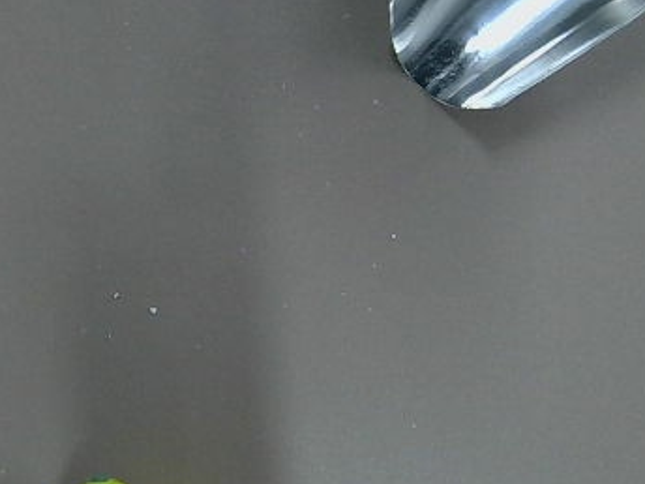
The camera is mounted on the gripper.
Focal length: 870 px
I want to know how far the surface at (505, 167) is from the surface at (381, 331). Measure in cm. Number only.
9.4

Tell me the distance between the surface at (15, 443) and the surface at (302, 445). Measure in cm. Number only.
13.9

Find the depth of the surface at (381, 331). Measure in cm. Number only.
40.7

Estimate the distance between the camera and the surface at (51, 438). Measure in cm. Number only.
41.2

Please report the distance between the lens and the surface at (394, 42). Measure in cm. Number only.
40.1

